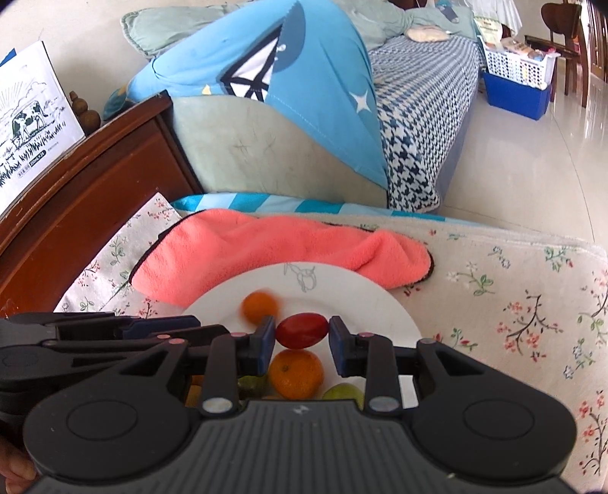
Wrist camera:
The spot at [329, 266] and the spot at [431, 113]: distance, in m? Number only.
0.444
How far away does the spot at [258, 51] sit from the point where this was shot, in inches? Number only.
8.8
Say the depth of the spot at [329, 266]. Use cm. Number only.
22.1
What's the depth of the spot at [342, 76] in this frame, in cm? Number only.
21.8
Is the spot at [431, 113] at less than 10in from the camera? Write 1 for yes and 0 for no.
0
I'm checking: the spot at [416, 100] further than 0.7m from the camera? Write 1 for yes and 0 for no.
0
